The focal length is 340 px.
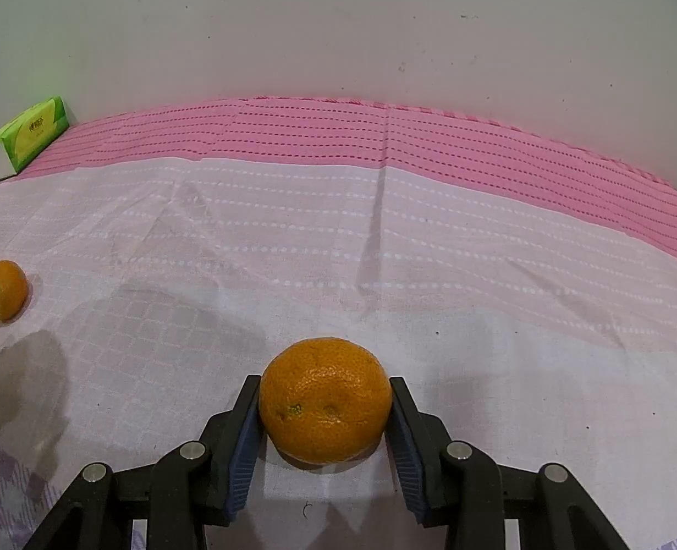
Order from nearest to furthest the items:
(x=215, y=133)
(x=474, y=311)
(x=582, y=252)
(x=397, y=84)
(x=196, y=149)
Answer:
(x=474, y=311) → (x=582, y=252) → (x=196, y=149) → (x=215, y=133) → (x=397, y=84)

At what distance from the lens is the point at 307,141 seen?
26.9 cm

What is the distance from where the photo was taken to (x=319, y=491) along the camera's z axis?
9.7 centimetres

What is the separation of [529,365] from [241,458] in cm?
12.5

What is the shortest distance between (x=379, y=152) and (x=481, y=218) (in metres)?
0.099

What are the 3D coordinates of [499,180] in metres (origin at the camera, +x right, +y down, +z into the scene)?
(0.130, -0.078, 0.245)

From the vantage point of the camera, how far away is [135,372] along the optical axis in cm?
12.2

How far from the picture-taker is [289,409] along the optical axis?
0.090m

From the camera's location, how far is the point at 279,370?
9.8 centimetres

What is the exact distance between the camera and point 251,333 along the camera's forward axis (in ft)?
0.457

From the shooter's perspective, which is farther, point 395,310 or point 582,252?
point 582,252

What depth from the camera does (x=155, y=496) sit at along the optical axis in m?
0.053

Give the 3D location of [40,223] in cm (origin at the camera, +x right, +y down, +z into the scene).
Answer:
(-24.3, -4.9, 19.6)

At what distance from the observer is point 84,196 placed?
21.7 cm

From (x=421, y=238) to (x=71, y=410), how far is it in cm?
19.8

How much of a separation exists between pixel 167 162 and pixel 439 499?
0.942 ft

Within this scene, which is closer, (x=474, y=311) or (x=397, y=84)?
(x=474, y=311)
